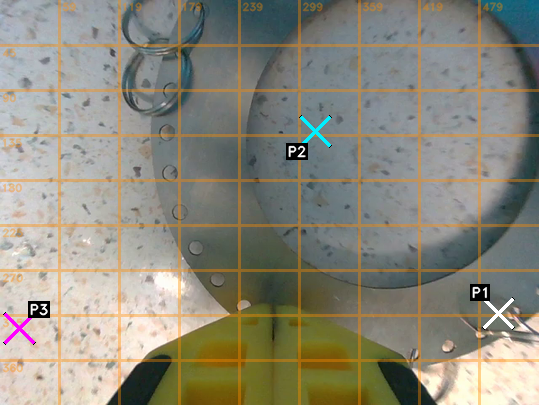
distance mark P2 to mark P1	8 centimetres.
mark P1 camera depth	11 centimetres.
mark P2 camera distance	10 centimetres.
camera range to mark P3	11 centimetres.
